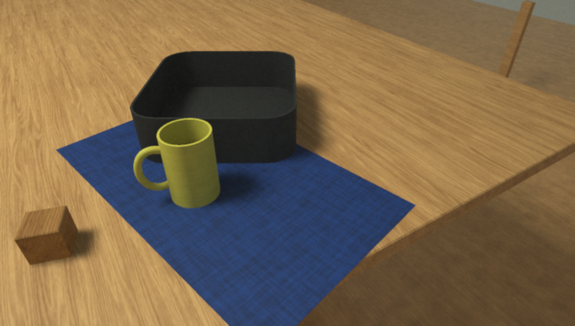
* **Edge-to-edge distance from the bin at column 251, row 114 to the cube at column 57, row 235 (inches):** 6.1
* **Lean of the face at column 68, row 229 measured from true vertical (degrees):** 0
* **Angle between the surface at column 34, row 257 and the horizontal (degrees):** 90
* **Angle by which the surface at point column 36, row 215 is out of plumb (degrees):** 90
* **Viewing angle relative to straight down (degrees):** 54
